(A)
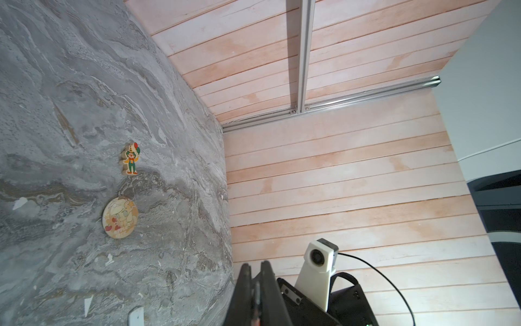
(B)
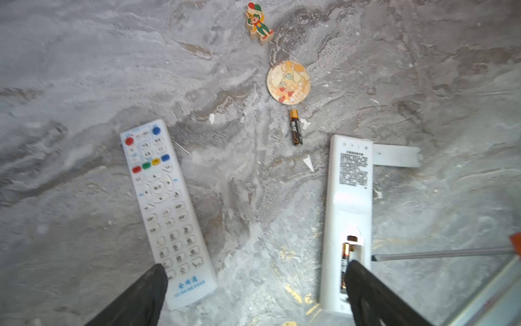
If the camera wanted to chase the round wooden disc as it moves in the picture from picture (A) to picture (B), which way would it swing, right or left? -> right
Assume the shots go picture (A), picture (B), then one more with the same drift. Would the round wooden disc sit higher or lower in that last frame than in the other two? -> higher
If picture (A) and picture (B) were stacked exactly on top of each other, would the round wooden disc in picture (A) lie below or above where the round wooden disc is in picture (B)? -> below
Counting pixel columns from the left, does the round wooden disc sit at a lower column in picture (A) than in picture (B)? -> yes
